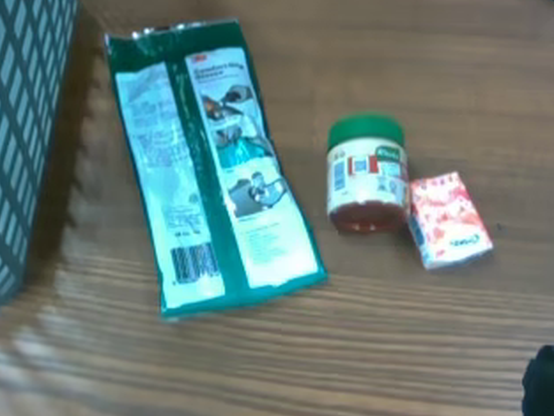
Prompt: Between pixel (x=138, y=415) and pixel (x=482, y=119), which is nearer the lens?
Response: pixel (x=138, y=415)

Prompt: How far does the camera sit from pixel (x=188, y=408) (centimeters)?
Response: around 44.3 cm

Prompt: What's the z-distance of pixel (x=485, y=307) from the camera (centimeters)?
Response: around 50.3 cm

